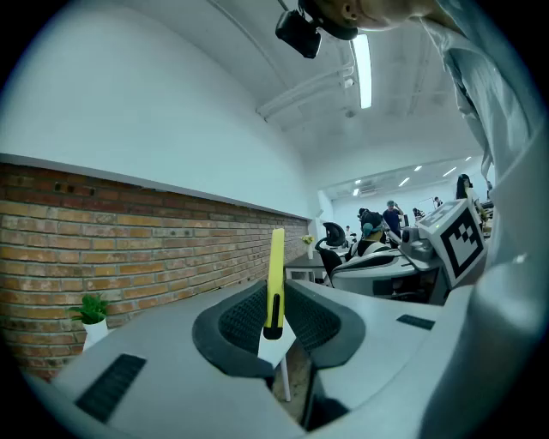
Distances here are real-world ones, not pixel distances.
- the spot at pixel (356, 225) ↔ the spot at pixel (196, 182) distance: 6178 millimeters
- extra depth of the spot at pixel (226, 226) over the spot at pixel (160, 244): 434 millimeters
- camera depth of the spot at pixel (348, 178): 2476 millimeters
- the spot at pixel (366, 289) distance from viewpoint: 124 millimeters
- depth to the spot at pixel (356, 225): 5256 millimeters
